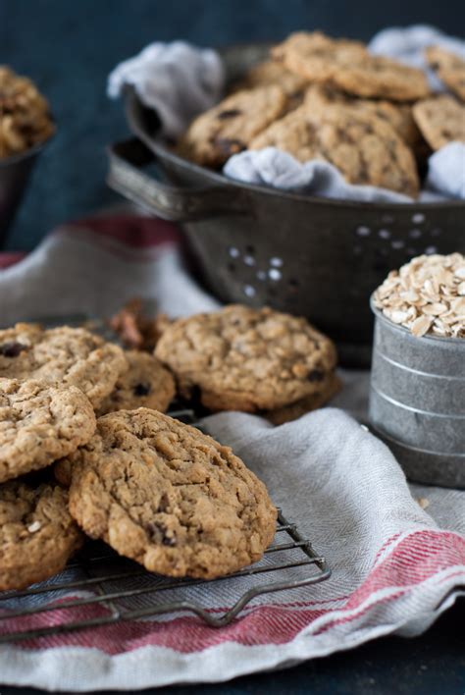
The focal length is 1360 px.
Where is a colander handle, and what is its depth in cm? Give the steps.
Position in the image: (163, 191)
Edge pixels: (109, 163), (243, 211)
Span in pixels = √((243 − 109)² + (211 − 163)²) = 142 px
Physical span ≈ 8.5 cm
Depth = focal length × physical span / span in pixels = 1360 × 8.5 / 142 = 81.4 cm
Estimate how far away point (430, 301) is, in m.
0.699
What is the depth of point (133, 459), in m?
0.640
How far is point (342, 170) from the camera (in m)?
0.808
